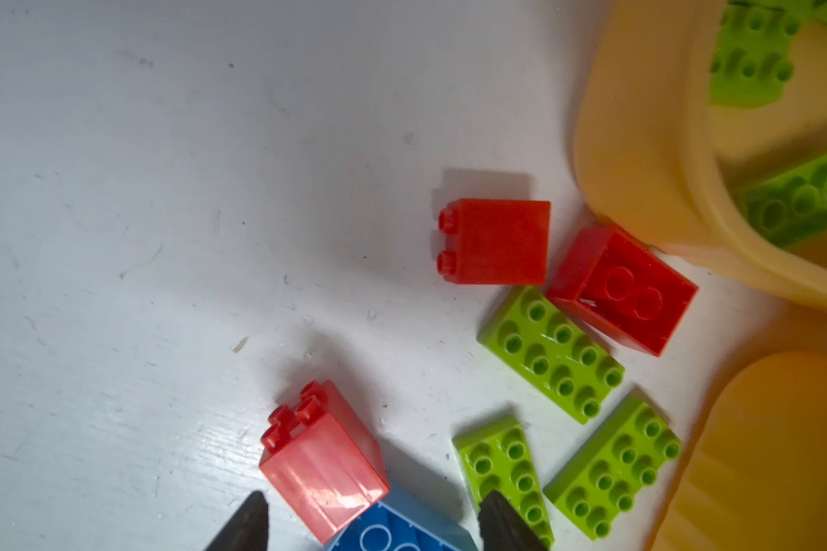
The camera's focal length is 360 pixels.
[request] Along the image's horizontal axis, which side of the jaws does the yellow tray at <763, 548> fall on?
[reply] right
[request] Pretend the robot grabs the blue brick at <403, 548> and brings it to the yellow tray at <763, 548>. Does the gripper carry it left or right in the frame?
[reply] right
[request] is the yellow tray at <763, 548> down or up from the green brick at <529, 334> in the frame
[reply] down
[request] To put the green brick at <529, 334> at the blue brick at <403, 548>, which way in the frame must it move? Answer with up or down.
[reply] down
